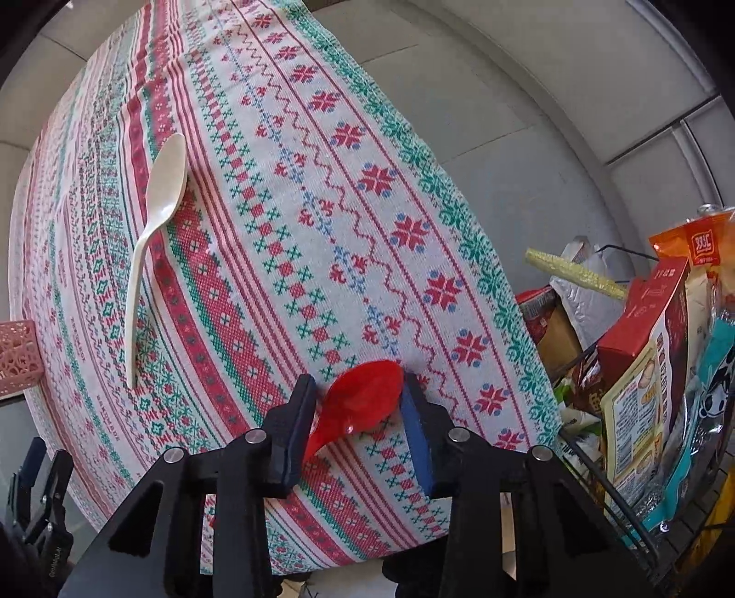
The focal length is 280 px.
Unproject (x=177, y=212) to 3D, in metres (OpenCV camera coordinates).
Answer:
(-0.105, -0.057, 0.131)

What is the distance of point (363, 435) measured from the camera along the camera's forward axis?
0.13 metres

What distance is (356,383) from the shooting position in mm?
122

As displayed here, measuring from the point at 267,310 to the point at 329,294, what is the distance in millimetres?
31

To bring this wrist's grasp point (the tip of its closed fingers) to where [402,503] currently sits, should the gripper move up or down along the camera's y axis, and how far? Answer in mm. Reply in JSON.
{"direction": "down", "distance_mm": 68}

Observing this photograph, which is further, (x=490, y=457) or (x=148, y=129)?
(x=148, y=129)

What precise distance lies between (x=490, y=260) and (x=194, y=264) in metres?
0.15

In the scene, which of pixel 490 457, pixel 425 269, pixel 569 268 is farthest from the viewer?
pixel 569 268

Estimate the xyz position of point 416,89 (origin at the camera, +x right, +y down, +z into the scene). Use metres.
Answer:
(0.112, -0.427, 0.412)

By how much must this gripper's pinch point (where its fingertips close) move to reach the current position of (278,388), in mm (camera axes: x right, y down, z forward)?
(-40, 2, 1)

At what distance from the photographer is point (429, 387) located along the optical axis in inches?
4.81

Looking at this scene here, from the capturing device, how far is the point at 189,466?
2.48 inches

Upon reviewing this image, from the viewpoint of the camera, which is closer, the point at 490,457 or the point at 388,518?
the point at 490,457

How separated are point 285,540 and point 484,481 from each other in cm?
15.9

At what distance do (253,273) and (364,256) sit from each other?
0.05 m

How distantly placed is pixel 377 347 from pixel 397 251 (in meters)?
0.04

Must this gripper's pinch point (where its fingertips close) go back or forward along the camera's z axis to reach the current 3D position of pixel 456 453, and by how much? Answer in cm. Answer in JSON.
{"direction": "back", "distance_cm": 5.8}

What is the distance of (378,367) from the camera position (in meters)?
0.12

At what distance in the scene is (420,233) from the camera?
118 millimetres

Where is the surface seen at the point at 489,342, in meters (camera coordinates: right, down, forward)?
(0.059, 0.014, 0.118)

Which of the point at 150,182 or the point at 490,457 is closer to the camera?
the point at 490,457

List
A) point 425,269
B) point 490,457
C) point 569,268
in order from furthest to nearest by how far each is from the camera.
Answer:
point 569,268 > point 425,269 > point 490,457

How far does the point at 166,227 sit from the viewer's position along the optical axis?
13.1cm

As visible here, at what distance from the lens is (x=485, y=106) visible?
401mm

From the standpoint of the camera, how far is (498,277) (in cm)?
11.8

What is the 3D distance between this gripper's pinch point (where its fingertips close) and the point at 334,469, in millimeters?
49

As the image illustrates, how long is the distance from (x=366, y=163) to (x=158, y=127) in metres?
0.16
